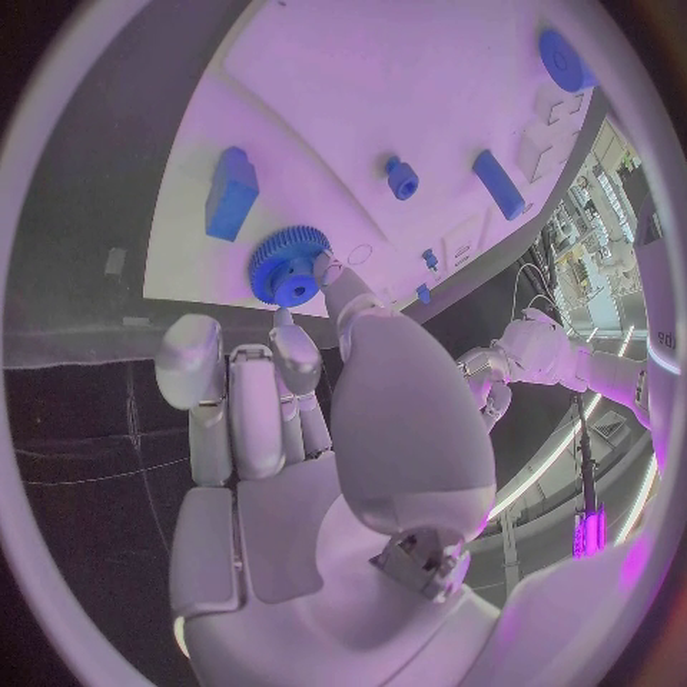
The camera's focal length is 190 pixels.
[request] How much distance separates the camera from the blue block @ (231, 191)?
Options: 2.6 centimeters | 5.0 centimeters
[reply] 5.0 centimeters
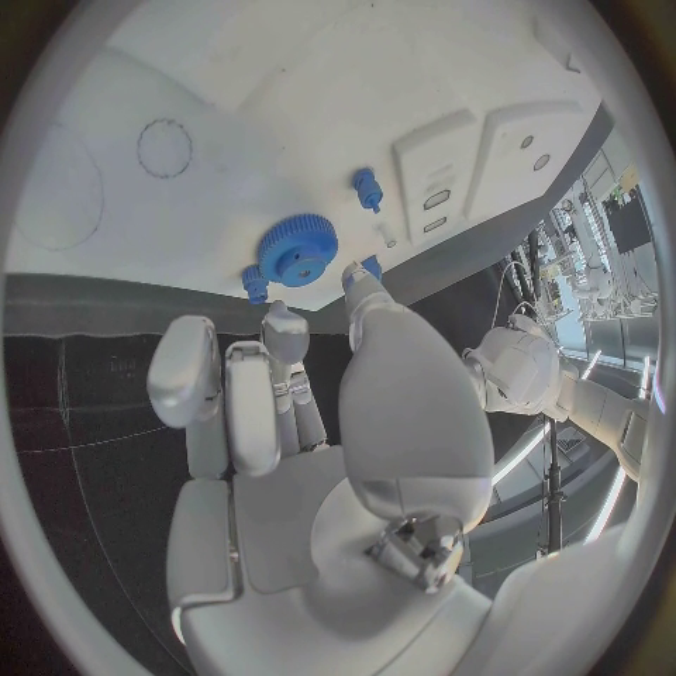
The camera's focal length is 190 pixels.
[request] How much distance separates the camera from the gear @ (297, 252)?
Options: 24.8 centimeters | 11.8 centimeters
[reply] 11.8 centimeters
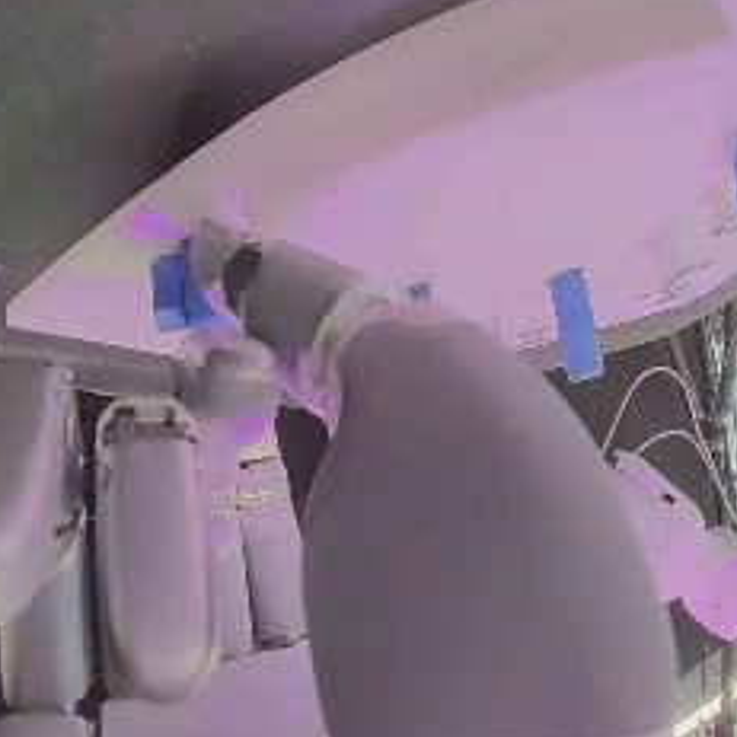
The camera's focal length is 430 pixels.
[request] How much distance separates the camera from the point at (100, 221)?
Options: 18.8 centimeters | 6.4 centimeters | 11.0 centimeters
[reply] 11.0 centimeters
